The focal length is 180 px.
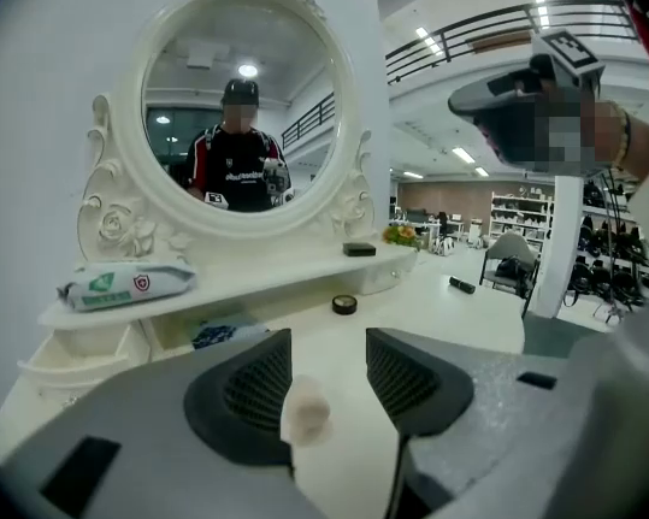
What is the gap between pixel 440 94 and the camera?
5.155ft

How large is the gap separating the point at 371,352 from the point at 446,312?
1.070ft

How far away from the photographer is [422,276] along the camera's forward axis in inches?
20.03

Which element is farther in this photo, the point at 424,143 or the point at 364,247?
the point at 424,143

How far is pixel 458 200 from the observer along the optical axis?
4861 mm

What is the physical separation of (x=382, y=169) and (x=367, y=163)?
3.51 inches

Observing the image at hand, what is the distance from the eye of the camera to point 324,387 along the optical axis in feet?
0.643

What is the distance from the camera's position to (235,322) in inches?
12.06

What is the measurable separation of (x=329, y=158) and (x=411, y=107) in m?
2.812

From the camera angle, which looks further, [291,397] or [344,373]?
[344,373]

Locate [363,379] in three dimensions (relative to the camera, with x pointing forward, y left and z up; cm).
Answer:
(20.4, -4.7, -15.1)

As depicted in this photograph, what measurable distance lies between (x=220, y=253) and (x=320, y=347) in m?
0.246

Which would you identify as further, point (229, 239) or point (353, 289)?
point (353, 289)

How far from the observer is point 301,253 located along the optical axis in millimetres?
414

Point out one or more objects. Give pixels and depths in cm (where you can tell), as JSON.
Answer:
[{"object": "small open drawer", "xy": [69, 352]}, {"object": "round black compact", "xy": [343, 304], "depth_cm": 35.0}, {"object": "small pale pink sponge", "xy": [305, 408], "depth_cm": 16.8}]

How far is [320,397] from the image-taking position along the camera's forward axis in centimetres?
18.1

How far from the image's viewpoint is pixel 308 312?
0.353 m

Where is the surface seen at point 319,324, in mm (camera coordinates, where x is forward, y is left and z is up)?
(316, 9, -116)
